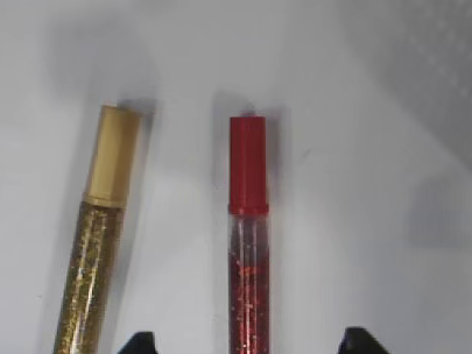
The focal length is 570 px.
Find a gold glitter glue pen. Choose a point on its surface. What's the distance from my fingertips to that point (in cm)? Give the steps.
Where the fingertips would meet: at (244, 345), depth: about 12.1 cm
Gold glitter glue pen: at (105, 196), depth: about 18.7 cm
Forward = object depth - fingertip depth = 18.7 - 12.1 = 6.6 cm
Right of the fingertips: about -4.6 cm
Down from the fingertips: about -3.5 cm
Distance = sqrt(forward^2 + right^2 + down^2) = sqrt(6.6^2 + (-4.6)^2 + (-3.5)^2) = 8.8 cm
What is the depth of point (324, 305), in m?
0.20
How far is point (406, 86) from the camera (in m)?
0.19
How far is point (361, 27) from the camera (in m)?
0.18
